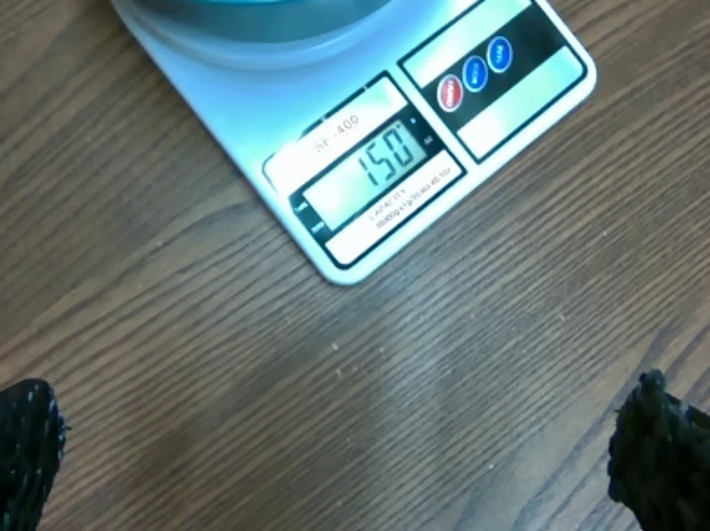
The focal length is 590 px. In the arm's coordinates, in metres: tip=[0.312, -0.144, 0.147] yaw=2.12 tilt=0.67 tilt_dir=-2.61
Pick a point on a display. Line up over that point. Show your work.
Display: at (369, 170)
Going straight down, the gripper lands at: (341, 368)
Gap right in the image: about 0.012 m
Gap up in the image: about 0.081 m
Image right, in the arm's axes = (cos(yaw), sin(yaw)) = (cos(2.12), sin(2.12)) = (-0.522, 0.853)
Image up, in the arm's axes = (-sin(yaw), cos(yaw)) = (-0.853, -0.522)
Move = gap right * image right + gap up * image up = 0.012 * (-0.522, 0.853) + 0.081 * (-0.853, -0.522) = (-0.075, -0.032) m
New position = tip + move = (0.312, -0.144) + (-0.075, -0.032) = (0.237, -0.176) m
Length of the move = sqrt((-0.075)^2 + (-0.032)^2) = 0.082 m
Already lined up (within 0.02 m)? 0.082 >= 0.02, so no
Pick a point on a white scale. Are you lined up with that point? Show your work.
White scale: at (369, 118)
Going straight down, the gripper lands at: (341, 368)
Gap right in the image: about 0.011 m
Gap up in the image: about 0.102 m
Image right, in the arm's axes = (cos(yaw), sin(yaw)) = (cos(2.12), sin(2.12)) = (-0.522, 0.853)
Image up, in the arm's axes = (-sin(yaw), cos(yaw)) = (-0.853, -0.522)
Move = gap right * image right + gap up * image up = 0.011 * (-0.522, 0.853) + 0.102 * (-0.853, -0.522) = (-0.093, -0.044) m
New position = tip + move = (0.312, -0.144) + (-0.093, -0.044) = (0.219, -0.188) m
Length of the move = sqrt((-0.093)^2 + (-0.044)^2) = 0.103 m
Lined up (within 0.02 m)? 0.103 >= 0.02, so no
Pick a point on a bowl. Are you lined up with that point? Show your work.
Bowl: at (284, 26)
Going straight down, the gripper lands at: (341, 368)
Gap right in the image: about -0.020 m
Gap up in the image: about 0.117 m
Image right, in the arm's axes = (cos(yaw), sin(yaw)) = (cos(2.12), sin(2.12)) = (-0.522, 0.853)
Image up, in the arm's axes = (-sin(yaw), cos(yaw)) = (-0.853, -0.522)
Move = gap right * image right + gap up * image up = -0.020 * (-0.522, 0.853) + 0.117 * (-0.853, -0.522) = (-0.089, -0.078) m
New position = tip + move = (0.312, -0.144) + (-0.089, -0.078) = (0.223, -0.222) m
Length of the move = sqrt((-0.089)^2 + (-0.078)^2) = 0.118 m
Lined up (within 0.02 m)? 0.118 >= 0.02, so no
